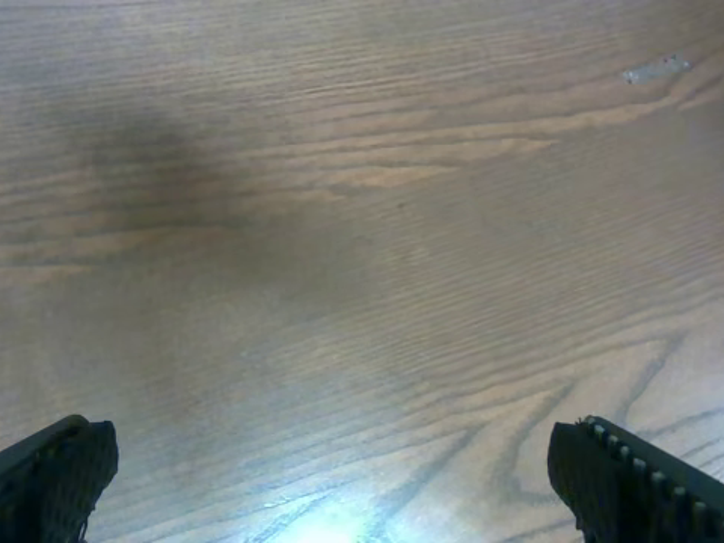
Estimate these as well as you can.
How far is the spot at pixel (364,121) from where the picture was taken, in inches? Roughly 14.9 in.
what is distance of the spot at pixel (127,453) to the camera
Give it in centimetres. Roughly 27.7 cm.
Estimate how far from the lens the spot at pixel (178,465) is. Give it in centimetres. Roughly 28.3 cm.
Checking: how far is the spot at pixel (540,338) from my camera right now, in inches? Roughly 14.4 in.
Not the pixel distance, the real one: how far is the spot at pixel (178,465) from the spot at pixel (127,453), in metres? Roughly 0.030 m.
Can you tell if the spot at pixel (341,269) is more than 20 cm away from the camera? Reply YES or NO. YES.
